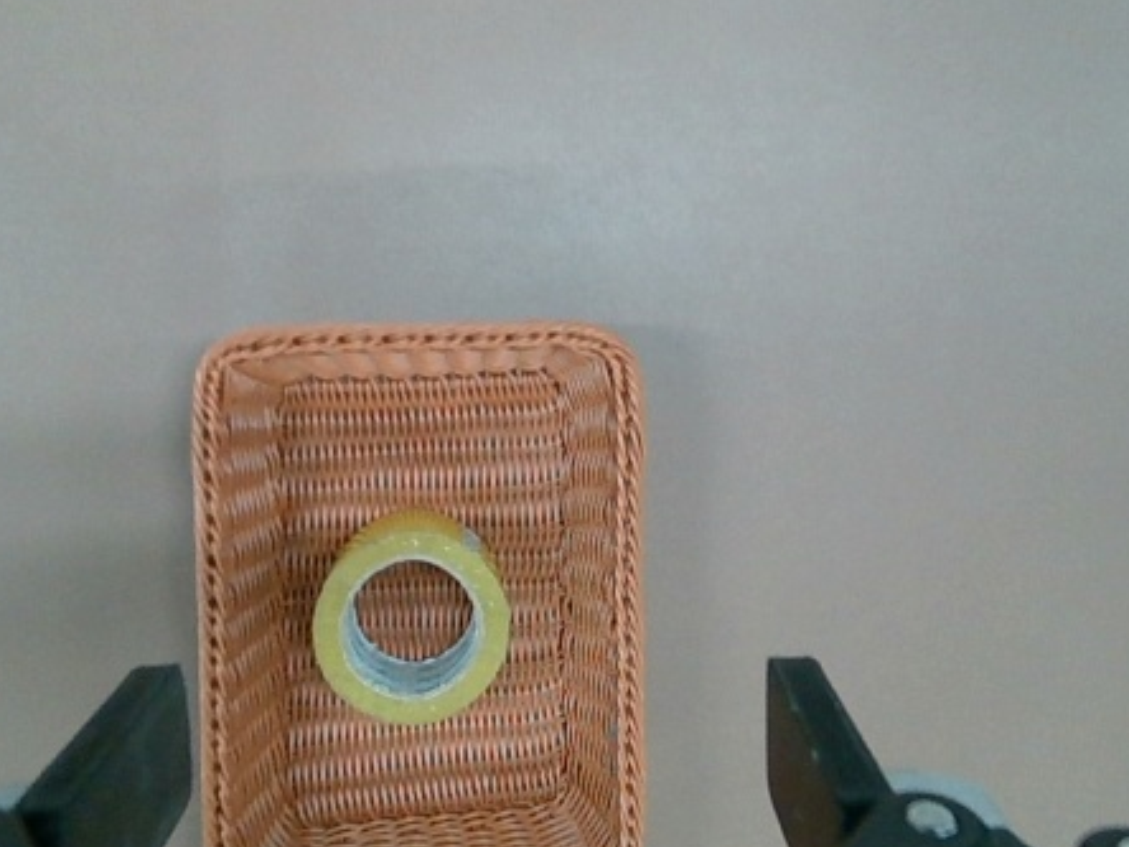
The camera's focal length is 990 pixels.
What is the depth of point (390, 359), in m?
0.57
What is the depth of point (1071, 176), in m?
0.62
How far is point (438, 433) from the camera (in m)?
0.59
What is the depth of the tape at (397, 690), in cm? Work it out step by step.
Physical size ~ 11.7 cm
Edge pixels: (356, 707), (472, 534)
Size in the image = sqrt((472 - 356)**2 + (707 - 534)**2) = 208 px
Depth = focal length * physical size / size in the image = 990 * 11.7 / 208 = 55.7 cm
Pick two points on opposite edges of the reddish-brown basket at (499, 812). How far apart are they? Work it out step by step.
Physical size ~ 24.1 cm
Edge pixels: (201, 628), (638, 622)
Size in the image = sqrt((638 - 201)**2 + (628 - 622)**2) = 437 px
